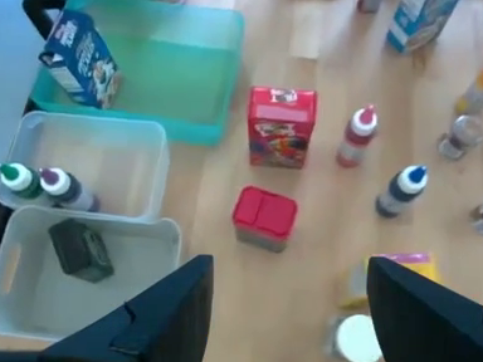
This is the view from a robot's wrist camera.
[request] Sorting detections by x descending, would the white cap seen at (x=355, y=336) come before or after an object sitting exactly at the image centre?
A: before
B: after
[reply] A
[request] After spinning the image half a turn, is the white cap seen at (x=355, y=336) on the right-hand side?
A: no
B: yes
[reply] A
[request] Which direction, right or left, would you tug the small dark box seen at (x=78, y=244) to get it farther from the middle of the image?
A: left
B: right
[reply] A
